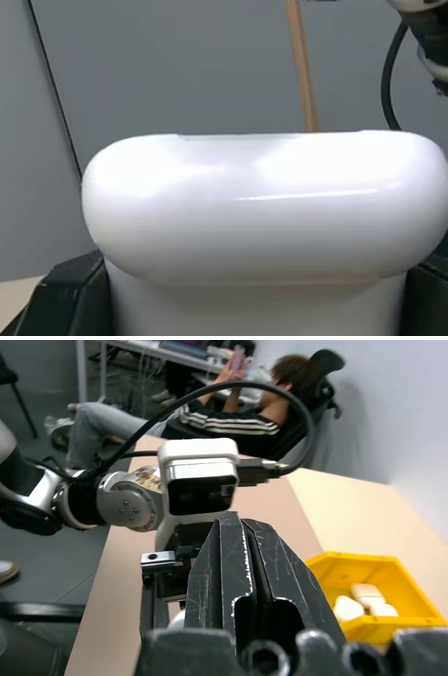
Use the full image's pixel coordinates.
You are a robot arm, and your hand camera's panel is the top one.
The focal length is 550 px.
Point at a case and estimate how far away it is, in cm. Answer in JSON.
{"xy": [267, 264], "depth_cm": 7.4}
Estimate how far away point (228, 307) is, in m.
0.087
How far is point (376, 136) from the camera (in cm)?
7.5
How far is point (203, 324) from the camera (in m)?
0.088
